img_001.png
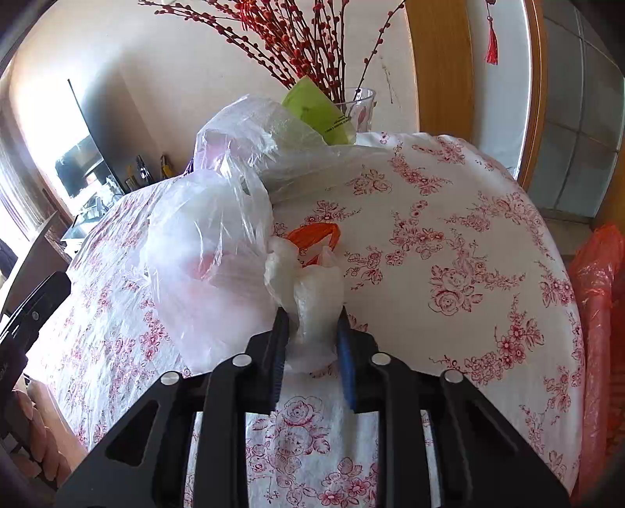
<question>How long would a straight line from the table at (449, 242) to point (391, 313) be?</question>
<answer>Around 7.0 centimetres.</answer>
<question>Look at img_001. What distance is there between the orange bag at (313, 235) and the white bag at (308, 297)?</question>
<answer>Around 6.0 centimetres.</answer>
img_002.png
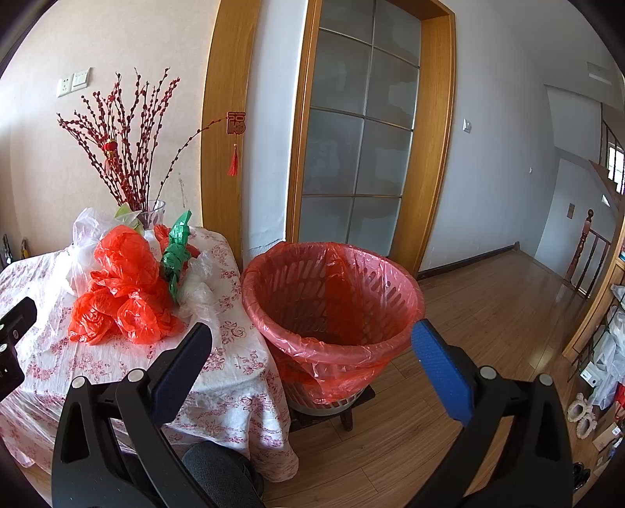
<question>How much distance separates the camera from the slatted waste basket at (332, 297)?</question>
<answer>Around 51.2 centimetres.</answer>
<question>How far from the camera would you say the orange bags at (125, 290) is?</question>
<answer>Around 22.2 centimetres.</answer>
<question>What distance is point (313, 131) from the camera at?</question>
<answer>Around 121.2 centimetres.</answer>
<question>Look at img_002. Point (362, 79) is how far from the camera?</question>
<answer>Around 114.8 centimetres.</answer>
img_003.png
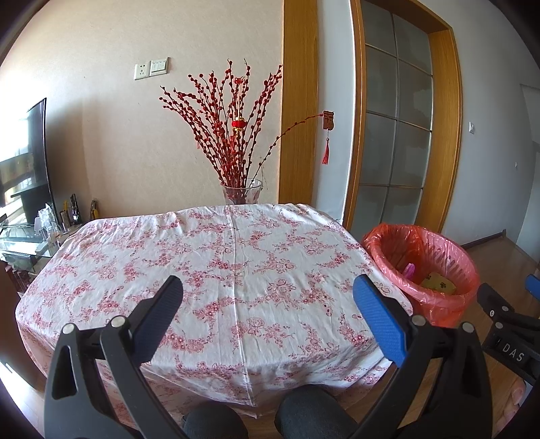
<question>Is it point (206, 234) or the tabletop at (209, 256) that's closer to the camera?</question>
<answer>The tabletop at (209, 256).</answer>
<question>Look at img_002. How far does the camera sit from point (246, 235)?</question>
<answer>Around 100.8 centimetres.</answer>
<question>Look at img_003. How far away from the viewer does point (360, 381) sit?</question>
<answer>Around 22.9 centimetres.</answer>
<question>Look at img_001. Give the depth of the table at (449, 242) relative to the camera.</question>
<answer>Around 15.2 centimetres.</answer>
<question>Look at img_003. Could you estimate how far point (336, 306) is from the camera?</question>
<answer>Around 25.5 centimetres.</answer>
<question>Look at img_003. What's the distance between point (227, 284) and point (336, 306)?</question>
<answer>Around 15.8 centimetres.</answer>
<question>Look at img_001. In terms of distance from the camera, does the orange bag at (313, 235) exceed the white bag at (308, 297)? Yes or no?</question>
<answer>Yes.</answer>
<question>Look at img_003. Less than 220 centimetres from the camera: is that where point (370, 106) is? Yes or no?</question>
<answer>Yes.</answer>
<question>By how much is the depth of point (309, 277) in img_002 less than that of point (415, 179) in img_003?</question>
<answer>89.4 centimetres.</answer>
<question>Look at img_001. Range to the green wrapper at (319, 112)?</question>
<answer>Around 18.8 centimetres.</answer>
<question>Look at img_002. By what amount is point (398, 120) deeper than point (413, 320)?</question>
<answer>Around 106.8 centimetres.</answer>
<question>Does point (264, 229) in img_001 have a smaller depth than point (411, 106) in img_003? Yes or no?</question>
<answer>Yes.</answer>
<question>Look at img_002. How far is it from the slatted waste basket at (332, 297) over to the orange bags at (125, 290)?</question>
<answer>Around 39.7 centimetres.</answer>
